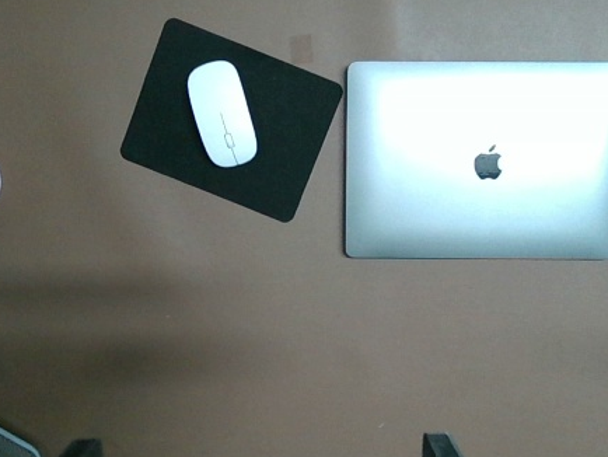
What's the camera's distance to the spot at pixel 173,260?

Maybe 616 millimeters.

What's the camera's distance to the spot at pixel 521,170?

Maybe 589 millimeters.

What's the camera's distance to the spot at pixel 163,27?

Maybe 589 millimeters.

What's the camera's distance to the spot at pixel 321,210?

Maybe 606 millimeters.

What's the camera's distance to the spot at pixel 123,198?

Maybe 610 millimeters.

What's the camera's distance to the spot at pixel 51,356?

Maybe 632 millimeters.

